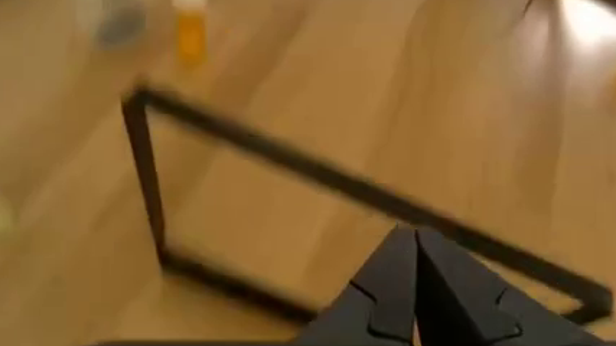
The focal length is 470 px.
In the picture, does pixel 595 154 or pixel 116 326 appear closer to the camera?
pixel 116 326

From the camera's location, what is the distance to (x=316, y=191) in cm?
32.6

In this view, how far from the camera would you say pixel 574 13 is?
1.931 ft

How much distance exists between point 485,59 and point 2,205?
15.95 inches

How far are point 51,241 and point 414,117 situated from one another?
27.5cm

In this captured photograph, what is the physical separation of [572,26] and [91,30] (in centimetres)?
55.3

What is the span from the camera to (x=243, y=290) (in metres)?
0.315

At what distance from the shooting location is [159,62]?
0.414 metres

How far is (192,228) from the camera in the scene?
29.8 cm

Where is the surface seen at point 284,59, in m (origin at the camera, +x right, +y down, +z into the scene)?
(-0.017, -0.091, 0.382)

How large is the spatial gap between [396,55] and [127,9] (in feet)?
0.759

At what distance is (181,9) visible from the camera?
398mm

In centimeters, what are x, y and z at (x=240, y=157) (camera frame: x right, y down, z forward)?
(-4.5, -1.0, 32.8)

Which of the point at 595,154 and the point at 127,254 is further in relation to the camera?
the point at 595,154

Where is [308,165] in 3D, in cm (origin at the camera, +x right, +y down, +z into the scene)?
(0.1, -0.3, 17.6)

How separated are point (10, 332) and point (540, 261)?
296mm

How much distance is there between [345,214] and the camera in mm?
322

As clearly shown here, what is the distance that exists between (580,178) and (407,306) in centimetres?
45.4

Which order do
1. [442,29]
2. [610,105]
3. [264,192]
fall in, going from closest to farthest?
1. [264,192]
2. [442,29]
3. [610,105]

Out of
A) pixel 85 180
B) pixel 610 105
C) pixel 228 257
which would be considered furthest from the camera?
pixel 610 105

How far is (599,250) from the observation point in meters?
0.399

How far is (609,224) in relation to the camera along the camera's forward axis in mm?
416

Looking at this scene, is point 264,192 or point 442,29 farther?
point 442,29
